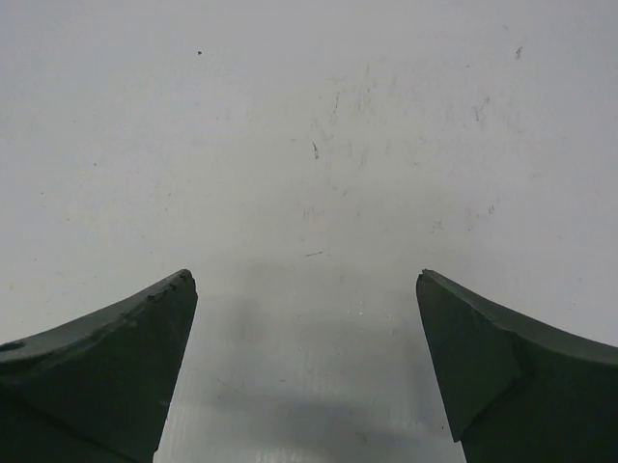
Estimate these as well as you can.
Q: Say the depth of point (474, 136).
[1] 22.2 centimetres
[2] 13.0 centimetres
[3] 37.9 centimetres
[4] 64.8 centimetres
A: 1
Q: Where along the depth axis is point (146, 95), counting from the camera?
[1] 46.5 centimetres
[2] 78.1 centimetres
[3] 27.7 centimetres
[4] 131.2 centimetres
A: 3
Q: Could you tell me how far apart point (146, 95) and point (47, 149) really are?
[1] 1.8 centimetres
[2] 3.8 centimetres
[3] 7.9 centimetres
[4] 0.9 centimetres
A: 3
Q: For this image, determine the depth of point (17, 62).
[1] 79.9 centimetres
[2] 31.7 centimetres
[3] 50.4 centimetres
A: 2
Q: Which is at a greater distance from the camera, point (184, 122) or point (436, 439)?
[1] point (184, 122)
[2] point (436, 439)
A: 1
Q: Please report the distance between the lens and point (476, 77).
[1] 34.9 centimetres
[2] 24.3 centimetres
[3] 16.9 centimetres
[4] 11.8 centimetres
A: 2
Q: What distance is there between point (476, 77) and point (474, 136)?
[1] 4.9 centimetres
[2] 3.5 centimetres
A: 1
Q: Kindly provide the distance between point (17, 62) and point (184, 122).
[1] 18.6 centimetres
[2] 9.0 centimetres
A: 1
